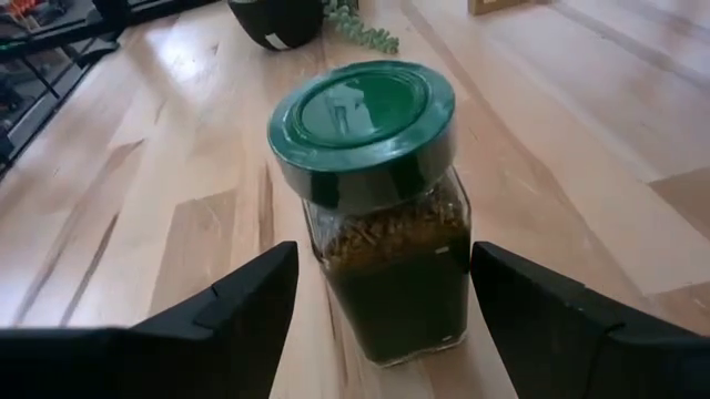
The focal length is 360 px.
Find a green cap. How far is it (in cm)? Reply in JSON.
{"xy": [361, 140], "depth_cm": 7.5}
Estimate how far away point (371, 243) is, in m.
0.089
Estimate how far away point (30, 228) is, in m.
0.256
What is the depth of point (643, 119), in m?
0.200
